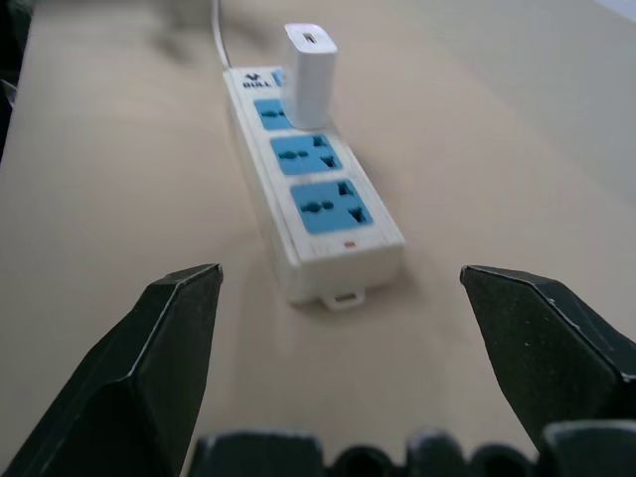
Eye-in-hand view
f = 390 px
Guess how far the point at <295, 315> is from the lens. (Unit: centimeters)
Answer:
Roughly 18.8 centimeters.
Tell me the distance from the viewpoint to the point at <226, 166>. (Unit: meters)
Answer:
Looks like 0.256 meters.
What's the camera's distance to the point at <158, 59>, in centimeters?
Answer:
I'd say 33.5 centimeters.
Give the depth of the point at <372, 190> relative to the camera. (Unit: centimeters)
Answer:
Roughly 20.6 centimeters.
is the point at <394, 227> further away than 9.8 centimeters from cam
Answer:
yes
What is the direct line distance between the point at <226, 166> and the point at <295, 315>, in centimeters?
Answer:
My estimate is 11.8 centimeters.
